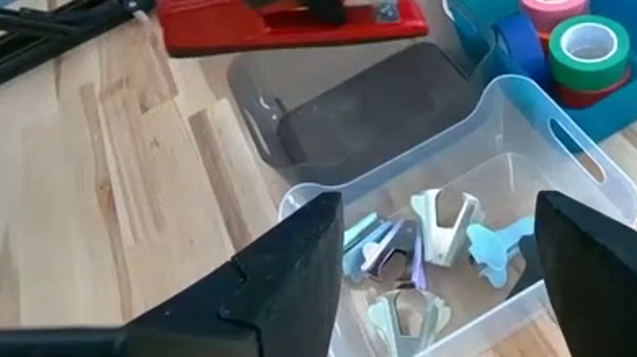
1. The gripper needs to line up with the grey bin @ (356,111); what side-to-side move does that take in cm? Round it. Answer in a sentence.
The lateral offset of the grey bin @ (356,111) from the gripper fingertips is 5 centimetres to the left.
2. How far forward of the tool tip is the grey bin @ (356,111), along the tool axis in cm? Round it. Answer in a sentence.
Projected onto the approach axis, the distance from the fingertips to the grey bin @ (356,111) comes to 37 centimetres.
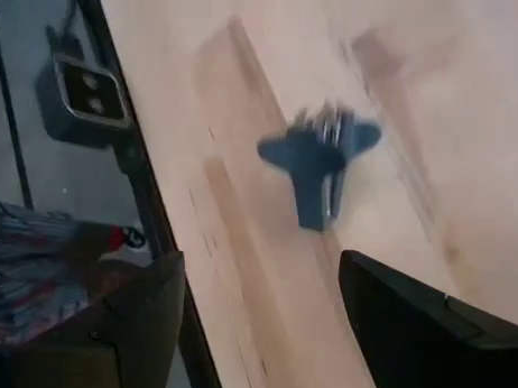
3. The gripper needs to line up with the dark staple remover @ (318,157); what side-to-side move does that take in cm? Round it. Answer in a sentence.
The lateral offset of the dark staple remover @ (318,157) from the gripper fingertips is 2 centimetres to the right.
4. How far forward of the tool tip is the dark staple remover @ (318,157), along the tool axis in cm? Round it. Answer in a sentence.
Projected onto the approach axis, the distance from the fingertips to the dark staple remover @ (318,157) comes to 4 centimetres.
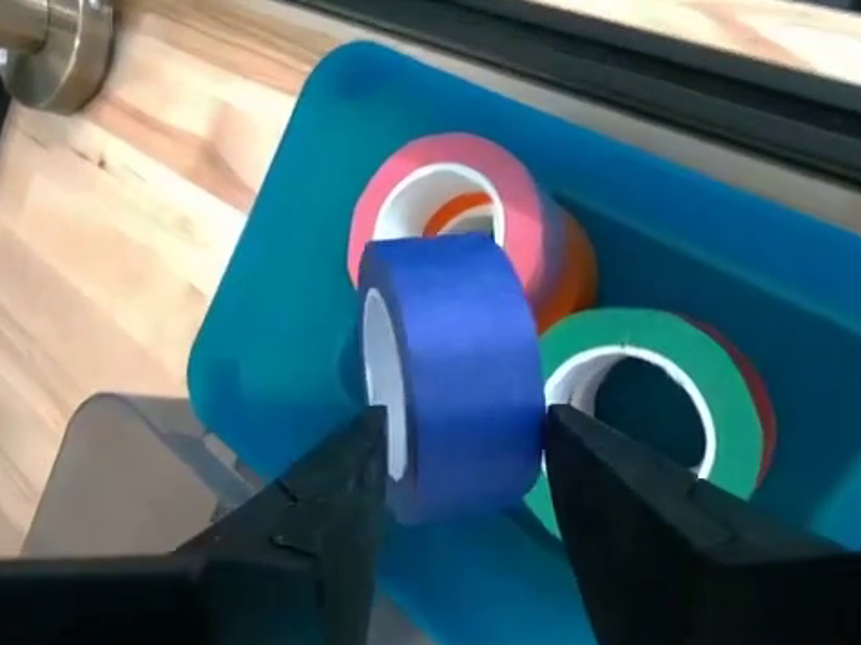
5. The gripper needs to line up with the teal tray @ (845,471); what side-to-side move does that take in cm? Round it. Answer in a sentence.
The lateral offset of the teal tray @ (845,471) from the gripper fingertips is 10 centimetres to the right.
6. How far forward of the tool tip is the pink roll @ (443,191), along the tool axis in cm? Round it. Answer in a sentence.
Projected onto the approach axis, the distance from the fingertips to the pink roll @ (443,191) comes to 8 centimetres.
